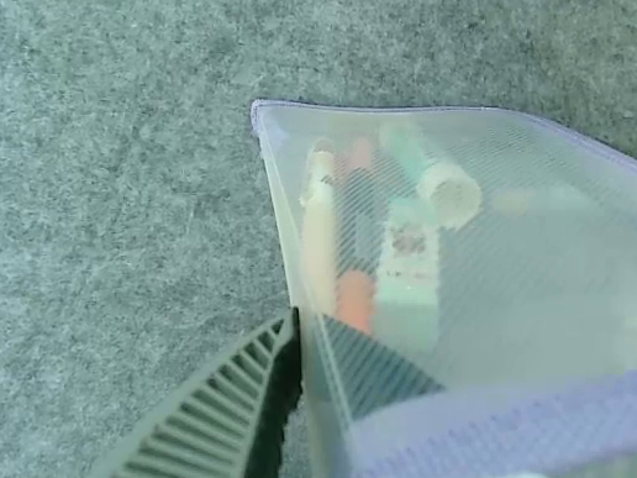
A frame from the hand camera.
What distance separates the glue stick seen at (447, 190) from the camera? Report lengths in inches. Just the number.
=> 8.5
Camera distance of point (74, 315)? Report lengths in inches. Just the number.
=> 9.9
depth of point (193, 360)
Report lengths in inches. Just the number.
=> 10.2
Which has the lower depth value, point (604, 75) or point (421, 163)?
=> point (421, 163)
In the actual world, the glue stick seen at (447, 190) is how far from point (430, 204)? Report lengths in inches. Just the number.
=> 0.5
Please report the distance between the lens and point (430, 204). Report lengths in inches. Just the number.
=> 8.3
